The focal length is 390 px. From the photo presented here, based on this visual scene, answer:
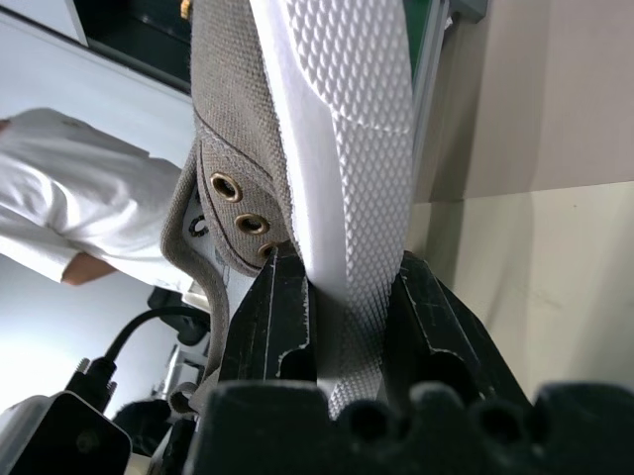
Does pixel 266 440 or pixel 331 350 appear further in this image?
pixel 331 350

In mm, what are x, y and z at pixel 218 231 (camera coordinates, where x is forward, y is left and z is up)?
(111, 27, 2)

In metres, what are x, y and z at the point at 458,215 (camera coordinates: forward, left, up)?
(0.377, -0.138, 0.021)

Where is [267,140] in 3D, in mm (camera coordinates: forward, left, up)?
(75, 9, 19)

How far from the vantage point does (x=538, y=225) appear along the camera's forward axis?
288 mm

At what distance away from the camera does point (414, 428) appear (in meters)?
0.06

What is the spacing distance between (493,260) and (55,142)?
1109 mm

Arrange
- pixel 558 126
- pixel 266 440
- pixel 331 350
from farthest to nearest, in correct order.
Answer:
1. pixel 558 126
2. pixel 331 350
3. pixel 266 440

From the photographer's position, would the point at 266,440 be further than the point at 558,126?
No

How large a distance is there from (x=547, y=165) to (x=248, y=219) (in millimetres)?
280

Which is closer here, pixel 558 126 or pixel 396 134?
pixel 396 134

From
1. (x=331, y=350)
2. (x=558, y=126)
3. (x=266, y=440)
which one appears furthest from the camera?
(x=558, y=126)

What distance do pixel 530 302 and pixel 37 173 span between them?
1.10m

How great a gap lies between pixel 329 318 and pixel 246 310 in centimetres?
1.7

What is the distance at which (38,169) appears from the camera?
0.96 m

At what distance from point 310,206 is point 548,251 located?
26.5 centimetres

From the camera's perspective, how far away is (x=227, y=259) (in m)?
0.12

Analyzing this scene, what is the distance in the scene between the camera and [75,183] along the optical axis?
0.98m

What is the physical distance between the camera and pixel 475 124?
0.40m

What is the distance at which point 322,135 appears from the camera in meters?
0.06

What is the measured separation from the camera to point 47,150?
99.6 centimetres

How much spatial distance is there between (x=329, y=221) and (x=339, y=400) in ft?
0.14

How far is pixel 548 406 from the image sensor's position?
6.0 centimetres
